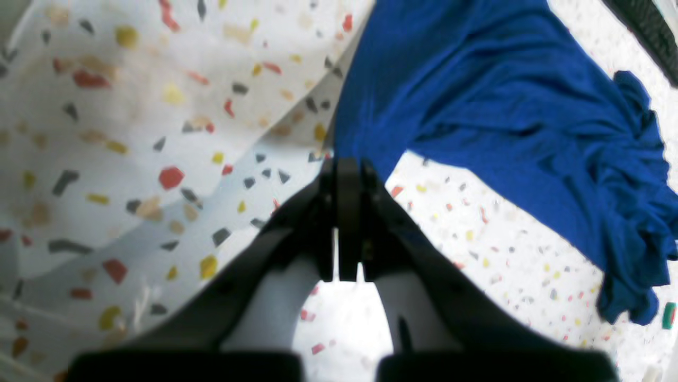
> From the camera, how far is the table cover at (158,133)?
7.0 inches
> Pixel (299,162) — depth?
8.5 inches
> what is distance of pixel (79,36) to the camera
6.2 inches
> Work out how far pixel (13,122) is from the table cover at (158,133).
2.5 inches
> please estimate depth for pixel (559,85)
13.1 inches
